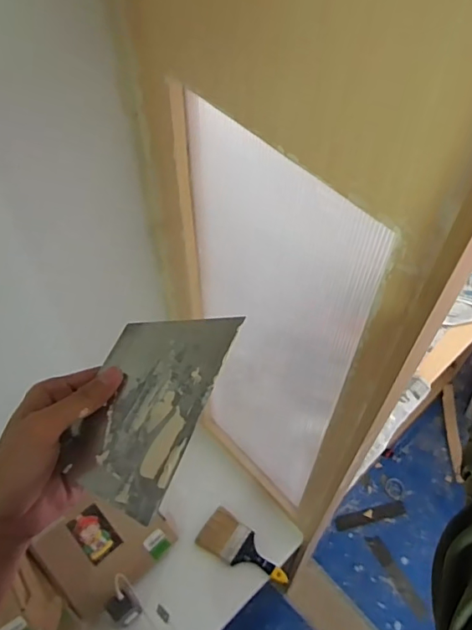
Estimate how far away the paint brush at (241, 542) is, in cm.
132.1
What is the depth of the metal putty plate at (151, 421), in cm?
33.9
